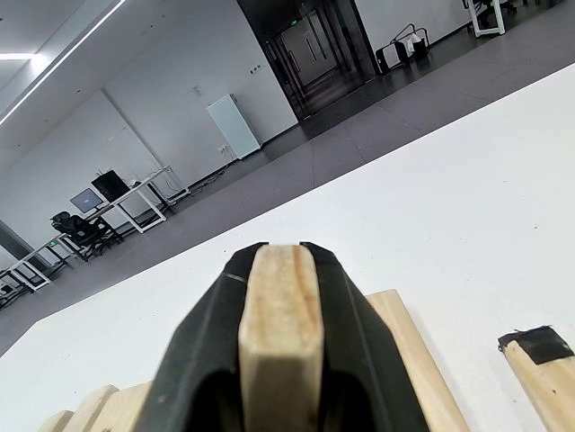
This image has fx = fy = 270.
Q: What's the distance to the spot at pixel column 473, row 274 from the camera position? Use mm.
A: 176
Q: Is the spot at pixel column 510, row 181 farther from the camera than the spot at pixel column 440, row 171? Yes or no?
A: No
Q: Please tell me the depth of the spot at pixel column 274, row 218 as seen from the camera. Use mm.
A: 421
